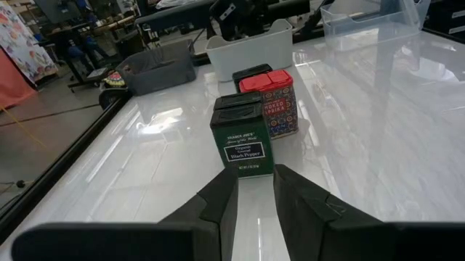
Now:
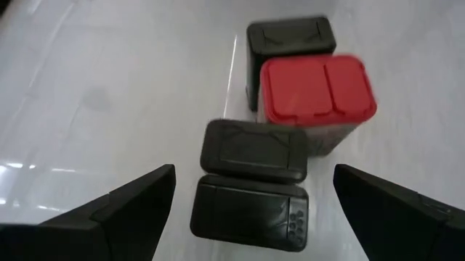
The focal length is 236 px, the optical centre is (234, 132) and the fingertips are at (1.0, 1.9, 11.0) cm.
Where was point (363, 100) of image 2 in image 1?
[285, 77]
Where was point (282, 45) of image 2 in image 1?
[248, 73]
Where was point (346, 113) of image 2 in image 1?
[278, 82]
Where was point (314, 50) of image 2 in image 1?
[262, 71]
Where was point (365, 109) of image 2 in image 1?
[286, 78]
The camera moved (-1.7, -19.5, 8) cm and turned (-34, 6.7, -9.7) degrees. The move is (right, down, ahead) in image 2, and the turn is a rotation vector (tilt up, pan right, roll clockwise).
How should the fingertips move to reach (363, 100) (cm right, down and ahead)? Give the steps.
Same point in image 1: (285, 77)
Lens distortion: small
Without the rotation = (285, 77) rotated by (34, -6.7, 9.7) degrees = (297, -103)
Parallax in y = -103 - 100 = -203 px
Pixels from centre = -103 - 132 = -235 px
Depth = (focal length * move down - pixels from centre * move ahead) / parallax = (236 * (-19.5) - (-235) * 8) / (-203) = (-4602 - (-1880)) / (-203) = -2722 / (-203) = 13.4 cm
Right of the camera = (x - centre x) * depth / focal length = (363 - 234) * 13.4 / 236 = 7.3 cm
Down from the camera = (y - centre y) * depth / focal length = (100 - 132) * 13.4 / 236 = -1.8 cm
From the fingertips = (right, down, depth) - fingertips = (7.3, -1.8, 13.4) - (1.0, 1.9, 11.0) = (6.3, -3.7, 2.4) cm
Between the fingers? no
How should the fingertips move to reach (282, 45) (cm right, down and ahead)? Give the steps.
Same point in image 1: (248, 73)
Lens distortion: small
Without the rotation = (248, 73) rotated by (34, -6.7, 9.7) degrees = (249, -126)
Parallax in y = -126 - 45 = -171 px
Pixels from centre = -126 - 132 = -258 px
Depth = (focal length * move down - pixels from centre * move ahead) / parallax = (236 * (-19.5) - (-258) * 8) / (-171) = (-4602 - (-2064)) / (-171) = -2538 / (-171) = 14.8 cm
Right of the camera = (x - centre x) * depth / focal length = (282 - 234) * 14.8 / 236 = 3.0 cm
Down from the camera = (y - centre y) * depth / focal length = (45 - 132) * 14.8 / 236 = -5.5 cm
From the fingertips = (right, down, depth) - fingertips = (3.0, -5.5, 14.8) - (1.0, 1.9, 11.0) = (2.0, -7.4, 3.8) cm
Between the fingers? no
